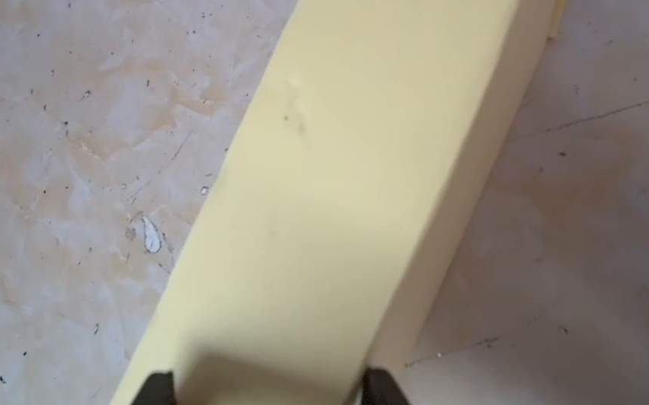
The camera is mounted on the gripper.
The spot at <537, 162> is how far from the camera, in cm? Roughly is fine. 18 cm
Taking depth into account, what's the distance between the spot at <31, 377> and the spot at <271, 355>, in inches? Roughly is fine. 8 in
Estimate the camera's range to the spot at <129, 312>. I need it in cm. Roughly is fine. 23 cm
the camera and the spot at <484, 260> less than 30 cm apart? yes
